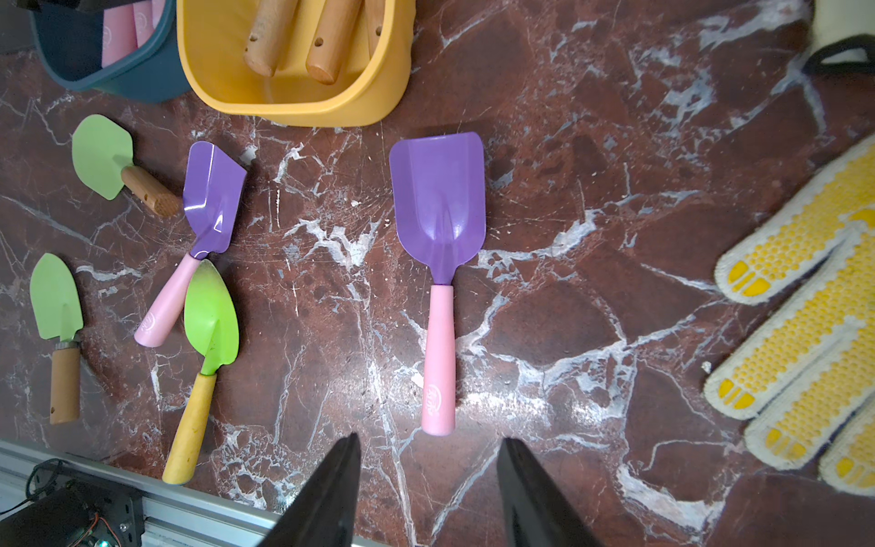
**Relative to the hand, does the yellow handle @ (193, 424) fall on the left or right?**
left

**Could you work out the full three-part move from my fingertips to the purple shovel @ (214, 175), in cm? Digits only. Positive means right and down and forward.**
(-20.0, -3.7, 22.9)

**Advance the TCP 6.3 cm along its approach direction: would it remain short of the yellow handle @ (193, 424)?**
yes

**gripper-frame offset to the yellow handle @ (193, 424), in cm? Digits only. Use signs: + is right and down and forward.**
(-23.7, 17.4, 14.8)

